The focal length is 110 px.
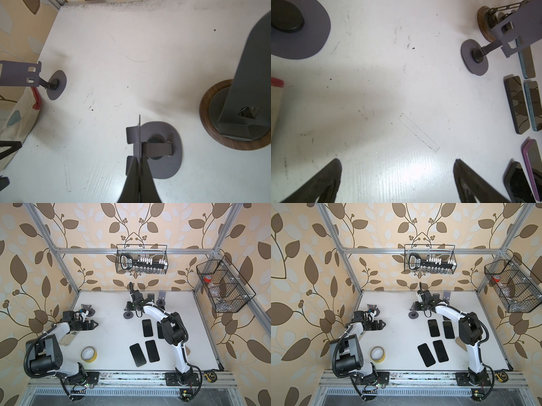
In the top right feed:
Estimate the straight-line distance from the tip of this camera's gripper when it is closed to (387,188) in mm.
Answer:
87

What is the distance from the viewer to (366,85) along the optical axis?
156 mm

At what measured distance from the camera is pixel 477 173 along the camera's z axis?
245mm

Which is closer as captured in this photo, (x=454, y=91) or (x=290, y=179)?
(x=290, y=179)

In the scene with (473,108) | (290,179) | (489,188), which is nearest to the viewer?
(489,188)

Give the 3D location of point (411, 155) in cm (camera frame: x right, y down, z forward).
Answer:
(0.7, 7.7, 17.7)

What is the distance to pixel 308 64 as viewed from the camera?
0.411 ft

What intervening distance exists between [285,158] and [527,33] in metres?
0.395

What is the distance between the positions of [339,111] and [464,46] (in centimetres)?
28.8

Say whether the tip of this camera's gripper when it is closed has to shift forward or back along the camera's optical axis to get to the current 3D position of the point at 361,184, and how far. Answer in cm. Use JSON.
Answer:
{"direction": "forward", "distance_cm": 4.5}

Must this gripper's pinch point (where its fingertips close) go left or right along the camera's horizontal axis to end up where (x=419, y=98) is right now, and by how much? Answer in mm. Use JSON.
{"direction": "right", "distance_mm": 30}

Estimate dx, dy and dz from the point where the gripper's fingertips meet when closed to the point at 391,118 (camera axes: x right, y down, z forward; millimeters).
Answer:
(-14, -27, 74)

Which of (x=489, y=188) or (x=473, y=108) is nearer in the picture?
(x=489, y=188)

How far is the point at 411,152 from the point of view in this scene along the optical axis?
0.177 m

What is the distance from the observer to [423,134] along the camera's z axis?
193mm

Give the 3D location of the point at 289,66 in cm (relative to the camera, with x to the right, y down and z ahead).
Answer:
(-13.1, -3.6, 11.6)

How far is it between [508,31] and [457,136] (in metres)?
0.213

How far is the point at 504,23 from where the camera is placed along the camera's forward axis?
235 mm

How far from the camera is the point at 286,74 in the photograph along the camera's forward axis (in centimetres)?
11.4

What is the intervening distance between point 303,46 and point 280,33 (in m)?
0.024

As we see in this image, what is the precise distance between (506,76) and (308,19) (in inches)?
18.59

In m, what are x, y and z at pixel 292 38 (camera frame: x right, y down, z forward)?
(-0.132, -0.068, 0.119)

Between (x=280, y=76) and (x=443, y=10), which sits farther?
(x=443, y=10)

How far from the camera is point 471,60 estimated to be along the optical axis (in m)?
0.278

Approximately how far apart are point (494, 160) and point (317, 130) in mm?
355

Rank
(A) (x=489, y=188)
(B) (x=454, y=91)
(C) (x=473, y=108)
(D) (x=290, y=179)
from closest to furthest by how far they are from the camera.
(A) (x=489, y=188) < (D) (x=290, y=179) < (B) (x=454, y=91) < (C) (x=473, y=108)

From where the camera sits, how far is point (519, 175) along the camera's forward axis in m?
0.302
